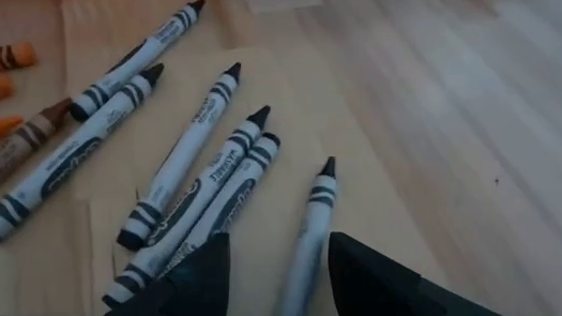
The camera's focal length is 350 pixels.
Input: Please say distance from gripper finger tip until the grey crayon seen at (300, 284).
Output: approx 1.3 centimeters
